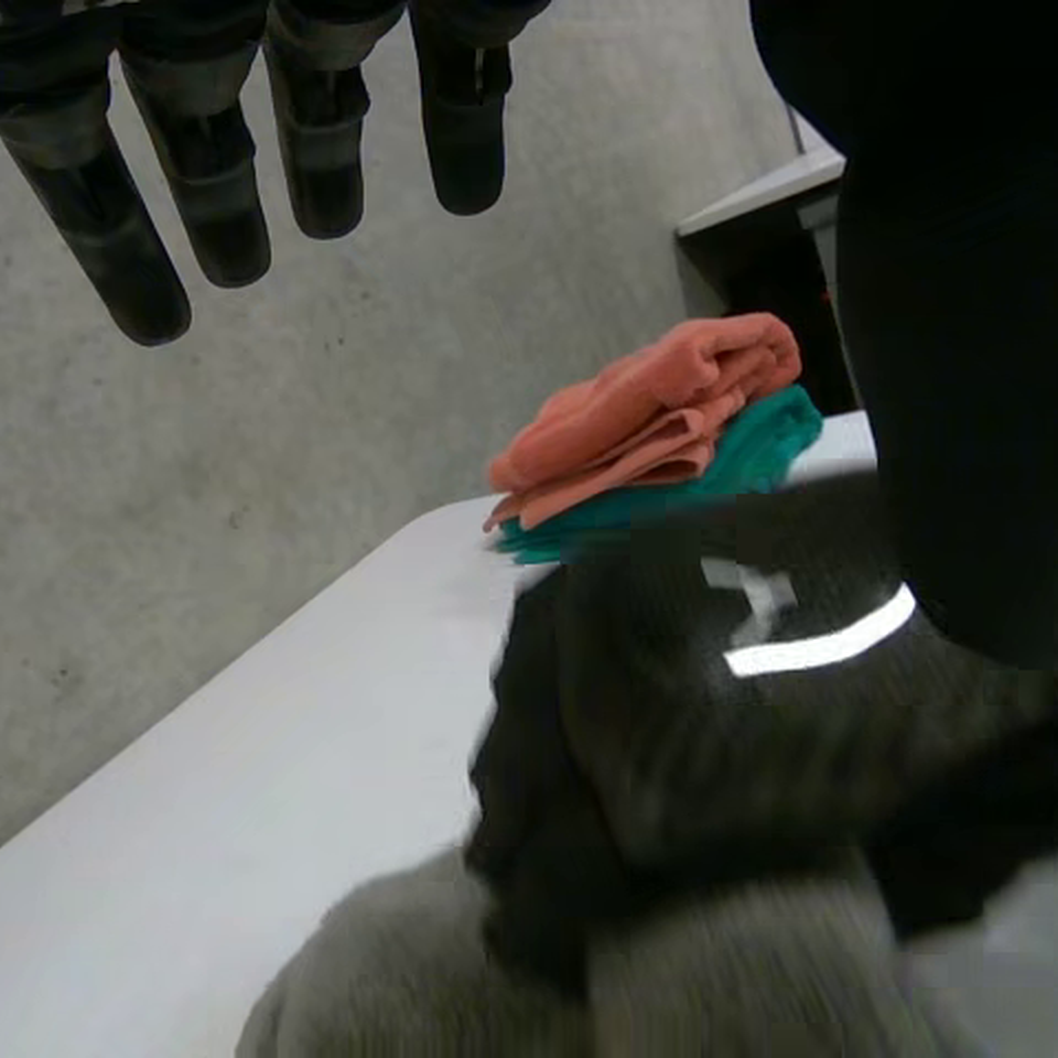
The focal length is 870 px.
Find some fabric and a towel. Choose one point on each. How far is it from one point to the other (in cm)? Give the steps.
Fabric: at (761, 441), depth ≈ 62.8 cm
Towel: at (638, 424), depth ≈ 60.1 cm
Gap across the image ≈ 9.5 cm
Depth gap = 62.8 - 60.1 = 2.7 cm
Total distance = √(gap across the image² + depth gap²) = √(9.5² + 2.7²) = 9.9 cm
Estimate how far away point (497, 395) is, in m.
1.150
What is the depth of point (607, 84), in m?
1.532
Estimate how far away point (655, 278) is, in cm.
159.3
